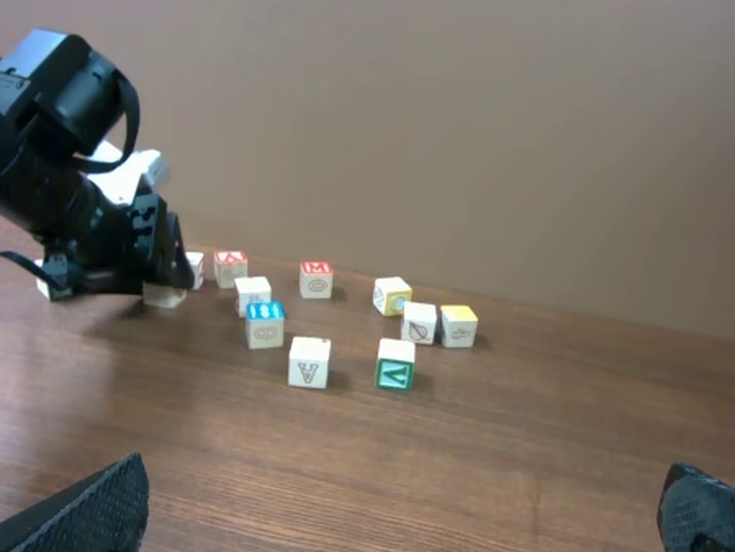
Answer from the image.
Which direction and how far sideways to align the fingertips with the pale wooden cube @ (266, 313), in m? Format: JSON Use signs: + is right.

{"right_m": -0.12}

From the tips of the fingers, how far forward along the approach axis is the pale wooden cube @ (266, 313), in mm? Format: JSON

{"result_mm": 346}

